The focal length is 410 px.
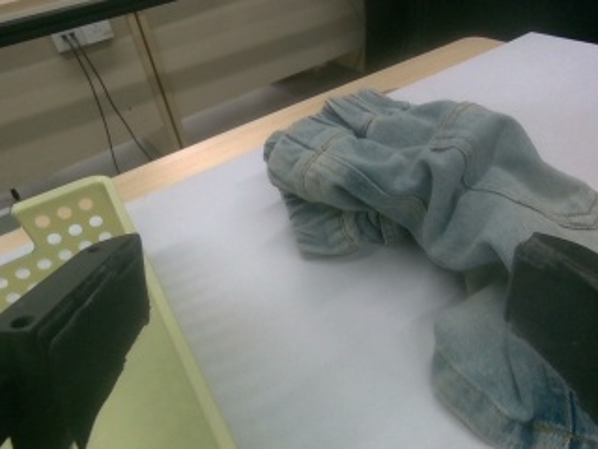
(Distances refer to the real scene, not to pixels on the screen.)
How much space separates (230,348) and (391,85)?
456mm

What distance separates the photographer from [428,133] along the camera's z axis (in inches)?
11.12

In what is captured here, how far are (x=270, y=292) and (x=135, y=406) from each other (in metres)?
0.111

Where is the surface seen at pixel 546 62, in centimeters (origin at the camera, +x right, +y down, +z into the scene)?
(31.5, -20.6, 52.3)

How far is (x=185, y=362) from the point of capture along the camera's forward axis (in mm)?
161

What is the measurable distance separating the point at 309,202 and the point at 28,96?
4.155 ft

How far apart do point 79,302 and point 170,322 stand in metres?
0.116

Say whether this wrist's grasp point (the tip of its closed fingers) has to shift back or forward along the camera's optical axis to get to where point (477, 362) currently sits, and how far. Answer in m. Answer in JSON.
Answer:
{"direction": "forward", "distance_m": 0.097}

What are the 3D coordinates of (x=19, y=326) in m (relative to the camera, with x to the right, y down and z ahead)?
(-0.043, 0.016, 0.060)

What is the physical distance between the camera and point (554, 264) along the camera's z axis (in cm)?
7.8

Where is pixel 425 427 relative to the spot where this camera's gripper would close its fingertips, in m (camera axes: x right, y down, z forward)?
(0.060, 0.098, 0.099)

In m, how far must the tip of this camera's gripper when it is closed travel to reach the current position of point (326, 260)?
0.197

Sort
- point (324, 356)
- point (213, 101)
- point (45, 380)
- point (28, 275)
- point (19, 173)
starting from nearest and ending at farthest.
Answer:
1. point (45, 380)
2. point (324, 356)
3. point (28, 275)
4. point (19, 173)
5. point (213, 101)

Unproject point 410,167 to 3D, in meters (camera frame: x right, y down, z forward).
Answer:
(0.068, -0.035, 0.251)

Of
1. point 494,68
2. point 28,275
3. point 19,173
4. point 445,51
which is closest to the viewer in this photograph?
point 28,275

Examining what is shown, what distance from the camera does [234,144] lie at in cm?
50.3

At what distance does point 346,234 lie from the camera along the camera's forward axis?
293mm

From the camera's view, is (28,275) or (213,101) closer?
(28,275)

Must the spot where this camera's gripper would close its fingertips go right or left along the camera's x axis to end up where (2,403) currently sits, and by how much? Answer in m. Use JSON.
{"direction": "left", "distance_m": 0.049}

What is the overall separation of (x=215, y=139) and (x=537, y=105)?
374 mm

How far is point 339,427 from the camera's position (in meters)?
0.217

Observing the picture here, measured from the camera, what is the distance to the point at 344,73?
7.045 feet

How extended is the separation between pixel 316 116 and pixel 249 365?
0.588 ft

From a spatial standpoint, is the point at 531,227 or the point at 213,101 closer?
the point at 531,227

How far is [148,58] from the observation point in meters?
1.346

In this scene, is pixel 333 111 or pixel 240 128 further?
pixel 240 128

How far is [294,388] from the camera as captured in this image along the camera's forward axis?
236 millimetres
